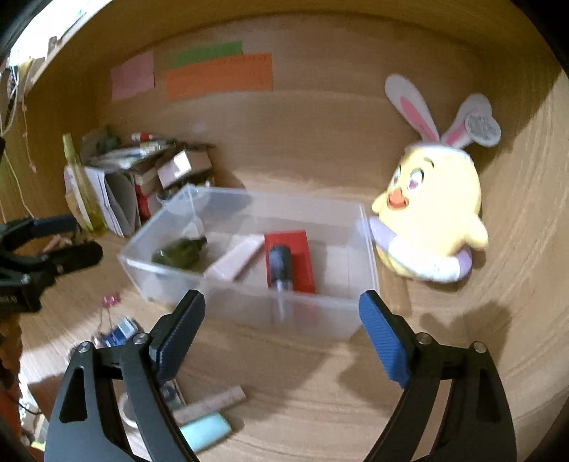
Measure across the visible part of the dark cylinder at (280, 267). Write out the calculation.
True size ≈ 2.7 cm
Edge pixels: (268, 268), (292, 267)
Apparent size = √((292 − 268)² + (268 − 267)²) = 24 px
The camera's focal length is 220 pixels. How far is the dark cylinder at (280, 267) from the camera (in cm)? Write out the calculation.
Distance = focal length × true size / apparent size = 220 × 2.7 / 24 = 24.8 cm
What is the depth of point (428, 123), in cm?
21.4
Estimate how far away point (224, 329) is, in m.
0.213
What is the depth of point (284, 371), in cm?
17.9
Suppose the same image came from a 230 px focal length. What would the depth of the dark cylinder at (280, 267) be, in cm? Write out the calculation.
Distance = focal length × true size / apparent size = 230 × 2.7 / 24 = 25.9 cm
